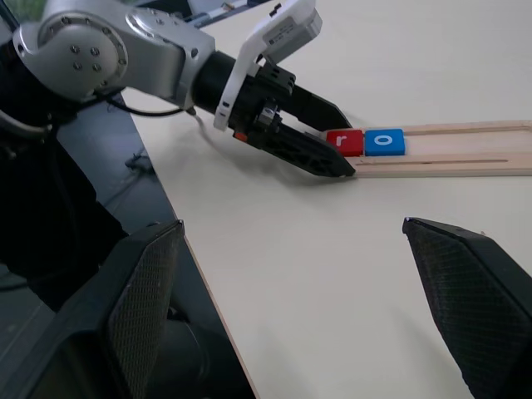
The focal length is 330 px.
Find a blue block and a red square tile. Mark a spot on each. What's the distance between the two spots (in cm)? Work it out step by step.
Blue block: at (386, 141), depth: about 27.9 cm
Red square tile: at (347, 140), depth: about 29.1 cm
Gap across the image: about 3.1 cm
Depth gap = 29.1 - 27.9 = 1.2 cm
Distance = sqrt(gap across the image^2 + depth gap^2) = sqrt(3.1^2 + 1.2^2) = 3.3 cm
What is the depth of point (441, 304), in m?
0.083
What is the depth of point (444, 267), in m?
0.081
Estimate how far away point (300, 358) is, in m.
0.177
